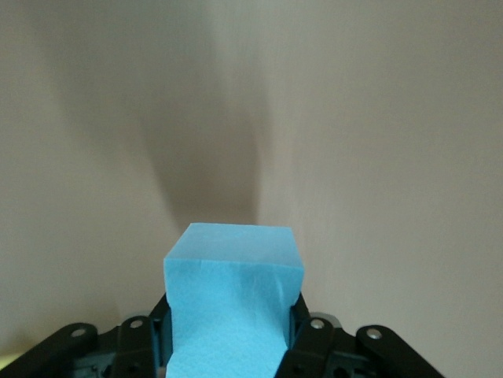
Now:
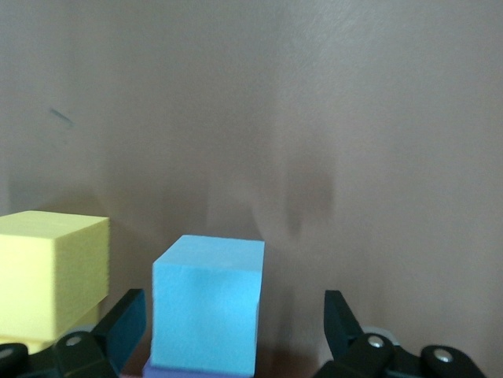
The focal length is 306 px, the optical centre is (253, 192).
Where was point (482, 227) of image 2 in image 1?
[340, 283]
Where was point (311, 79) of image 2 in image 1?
[169, 209]
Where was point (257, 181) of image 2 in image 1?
[154, 294]
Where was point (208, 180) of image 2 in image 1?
[115, 303]
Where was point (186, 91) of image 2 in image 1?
[70, 243]
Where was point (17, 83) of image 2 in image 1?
out of view
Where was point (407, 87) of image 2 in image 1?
[250, 196]
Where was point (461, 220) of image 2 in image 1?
[323, 282]
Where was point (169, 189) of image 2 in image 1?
[86, 317]
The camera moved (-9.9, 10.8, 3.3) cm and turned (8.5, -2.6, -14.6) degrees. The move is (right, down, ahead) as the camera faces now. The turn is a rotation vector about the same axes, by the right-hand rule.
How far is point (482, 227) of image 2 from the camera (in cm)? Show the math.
Same point in image 1: (340, 283)
Lens distortion: small
Without the rotation = (340, 283) rotated by (-8.5, 2.6, 14.6) degrees = (327, 359)
Disparity in x = 327 − 482 = -155 px
Pixels from centre = 327 − 253 = 74 px
Depth = (focal length × move right − pixels from centre × move ahead) ÷ disparity = (306 × (-9.9) − 74 × 3.3) ÷ (-155) = (-3029.4 − 244.2) ÷ (-155) = -3273.6 ÷ (-155) = 21.1 cm
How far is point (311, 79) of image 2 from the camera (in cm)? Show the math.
Same point in image 1: (169, 209)
Lens distortion: small
Without the rotation = (169, 209) rotated by (-8.5, 2.6, 14.6) degrees = (175, 234)
Disparity in y = 234 − 79 = 155 px
Pixels from centre = 234 − 192 = 42 px
Depth = (focal length × move down − pixels from centre × move ahead) ÷ disparity = (306 × 10.8 − 42 × 3.3) ÷ 155 = (3304.8 − 138.6) ÷ 155 = 3166.2 ÷ 155 = 20.4 cm
